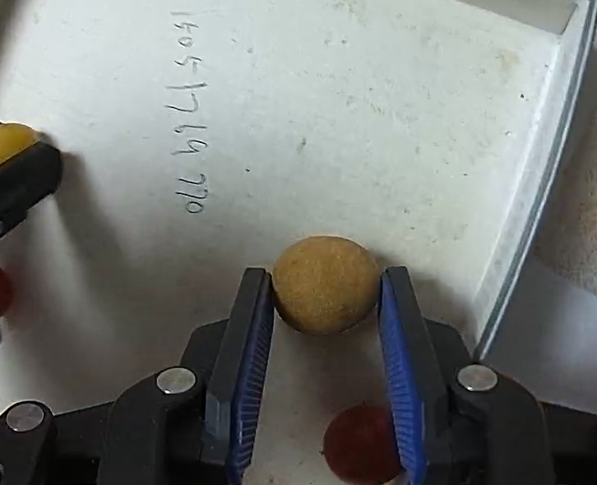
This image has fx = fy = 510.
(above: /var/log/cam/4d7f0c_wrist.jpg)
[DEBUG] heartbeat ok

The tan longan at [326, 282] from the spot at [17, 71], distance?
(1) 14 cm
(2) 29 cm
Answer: (1) 14 cm
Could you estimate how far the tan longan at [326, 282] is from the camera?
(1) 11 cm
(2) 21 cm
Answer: (1) 11 cm
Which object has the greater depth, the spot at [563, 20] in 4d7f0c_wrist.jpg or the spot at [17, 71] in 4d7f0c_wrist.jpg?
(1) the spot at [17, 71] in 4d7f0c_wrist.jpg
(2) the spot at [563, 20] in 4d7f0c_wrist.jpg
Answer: (1) the spot at [17, 71] in 4d7f0c_wrist.jpg
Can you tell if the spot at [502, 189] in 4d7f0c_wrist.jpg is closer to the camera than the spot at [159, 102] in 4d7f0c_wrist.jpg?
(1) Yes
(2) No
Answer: (1) Yes
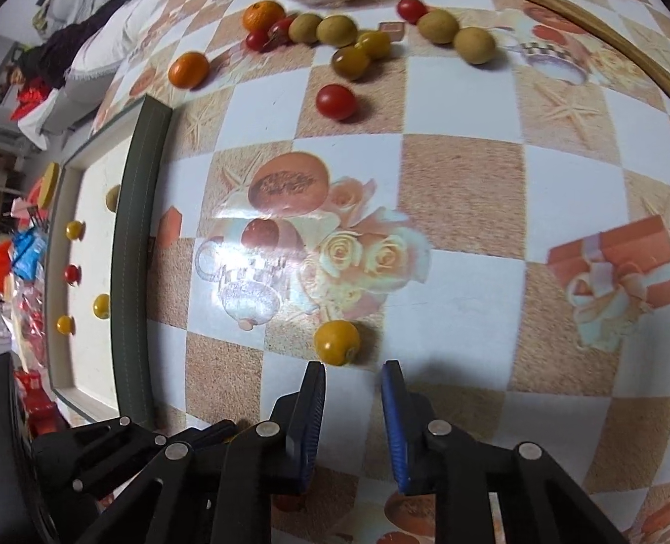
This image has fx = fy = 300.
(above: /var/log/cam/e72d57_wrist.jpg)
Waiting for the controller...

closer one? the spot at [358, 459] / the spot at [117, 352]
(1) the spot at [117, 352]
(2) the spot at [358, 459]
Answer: (2) the spot at [358, 459]
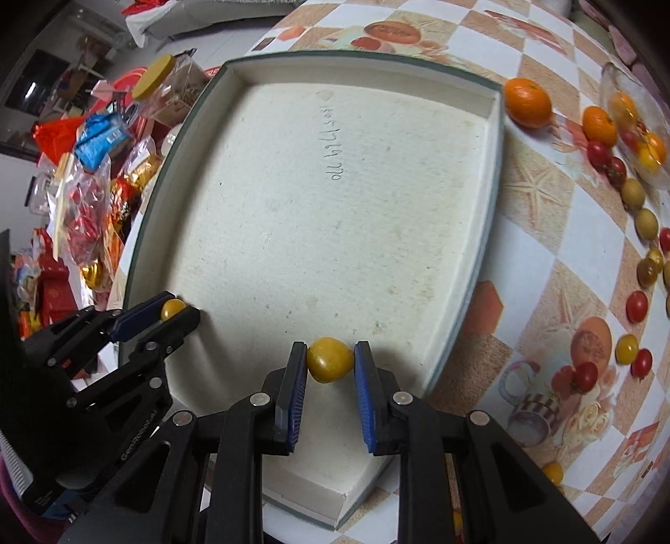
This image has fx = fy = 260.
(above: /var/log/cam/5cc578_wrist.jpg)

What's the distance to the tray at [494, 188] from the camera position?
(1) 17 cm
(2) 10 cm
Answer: (2) 10 cm
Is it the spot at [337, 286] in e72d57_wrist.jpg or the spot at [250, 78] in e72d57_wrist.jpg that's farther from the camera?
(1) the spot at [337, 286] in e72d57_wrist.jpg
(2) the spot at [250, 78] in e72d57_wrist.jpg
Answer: (2) the spot at [250, 78] in e72d57_wrist.jpg
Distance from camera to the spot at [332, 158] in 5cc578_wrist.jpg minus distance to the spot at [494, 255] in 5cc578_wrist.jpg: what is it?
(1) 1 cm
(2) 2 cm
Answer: (2) 2 cm
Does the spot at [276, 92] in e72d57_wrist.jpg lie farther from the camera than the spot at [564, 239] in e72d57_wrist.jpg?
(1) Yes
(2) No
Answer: (1) Yes
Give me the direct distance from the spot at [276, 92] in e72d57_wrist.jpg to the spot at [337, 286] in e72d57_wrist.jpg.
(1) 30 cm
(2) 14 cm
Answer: (2) 14 cm
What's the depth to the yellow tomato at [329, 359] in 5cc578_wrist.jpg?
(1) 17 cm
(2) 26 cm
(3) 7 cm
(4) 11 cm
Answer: (4) 11 cm
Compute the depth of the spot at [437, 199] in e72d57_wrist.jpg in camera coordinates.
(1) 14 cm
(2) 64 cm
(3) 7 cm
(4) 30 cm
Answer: (1) 14 cm
